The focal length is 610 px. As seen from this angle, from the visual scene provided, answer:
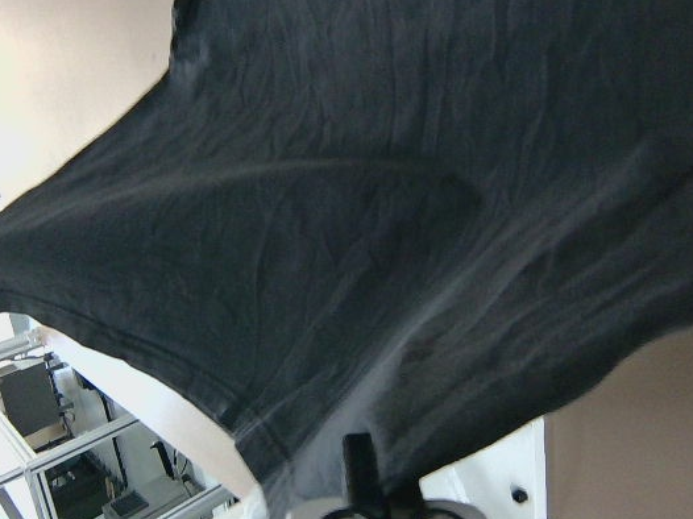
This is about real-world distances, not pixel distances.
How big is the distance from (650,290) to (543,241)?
3.3 centimetres

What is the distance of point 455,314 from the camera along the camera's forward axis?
0.617 feet

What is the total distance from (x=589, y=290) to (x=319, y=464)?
0.096 meters

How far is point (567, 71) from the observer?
18.7 centimetres

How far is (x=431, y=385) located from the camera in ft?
0.522

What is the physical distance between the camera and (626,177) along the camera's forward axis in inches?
6.92

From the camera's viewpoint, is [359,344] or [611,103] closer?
[611,103]

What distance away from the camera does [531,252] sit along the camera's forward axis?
188mm

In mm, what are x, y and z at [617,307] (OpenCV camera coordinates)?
(74, 13, 170)

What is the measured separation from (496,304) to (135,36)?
1.583ft

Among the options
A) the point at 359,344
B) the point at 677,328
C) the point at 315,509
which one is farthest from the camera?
the point at 359,344

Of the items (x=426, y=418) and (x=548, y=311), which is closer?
(x=426, y=418)

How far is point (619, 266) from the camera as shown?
0.573 ft

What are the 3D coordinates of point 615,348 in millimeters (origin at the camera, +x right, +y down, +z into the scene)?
(72, 24, 166)

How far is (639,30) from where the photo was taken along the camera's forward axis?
172 mm

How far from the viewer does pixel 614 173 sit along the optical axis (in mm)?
180

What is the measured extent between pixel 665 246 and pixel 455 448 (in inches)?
3.27

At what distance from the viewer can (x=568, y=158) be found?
0.192 m

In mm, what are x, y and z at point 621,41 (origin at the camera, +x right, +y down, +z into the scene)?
(79, -63, 176)

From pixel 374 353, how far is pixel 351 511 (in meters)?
0.153

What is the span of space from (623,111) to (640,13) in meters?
0.027

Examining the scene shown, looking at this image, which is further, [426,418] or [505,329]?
[505,329]

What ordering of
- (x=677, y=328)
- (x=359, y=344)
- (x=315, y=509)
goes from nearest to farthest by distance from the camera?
(x=315, y=509) → (x=677, y=328) → (x=359, y=344)
